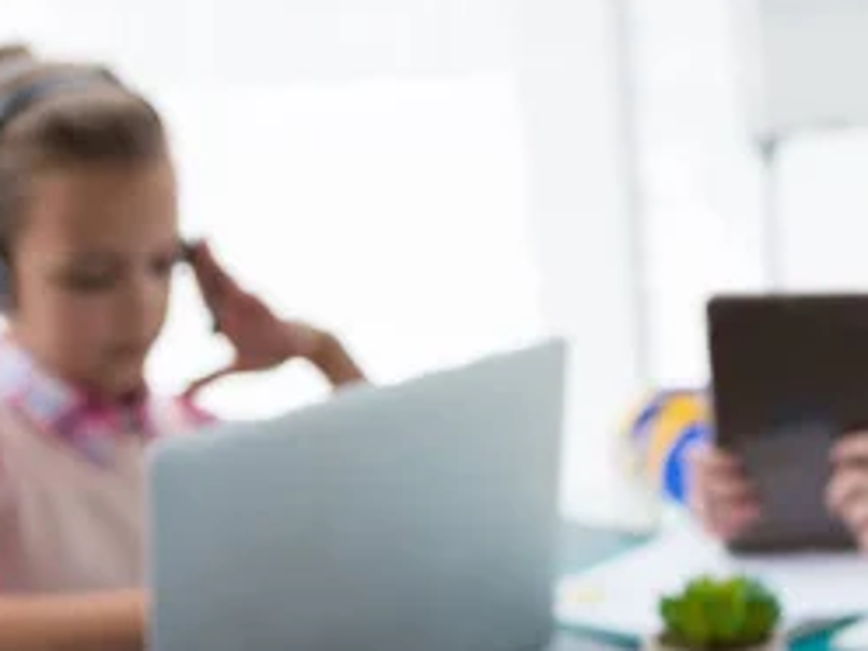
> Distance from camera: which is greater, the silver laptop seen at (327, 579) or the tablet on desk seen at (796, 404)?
the tablet on desk
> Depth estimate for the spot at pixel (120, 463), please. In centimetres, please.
229.2 cm
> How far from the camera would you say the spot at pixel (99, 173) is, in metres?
2.190 m
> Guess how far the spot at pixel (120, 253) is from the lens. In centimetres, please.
220.5 cm
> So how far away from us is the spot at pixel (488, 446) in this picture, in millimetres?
2108 mm
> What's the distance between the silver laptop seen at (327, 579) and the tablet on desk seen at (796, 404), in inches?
16.3 in
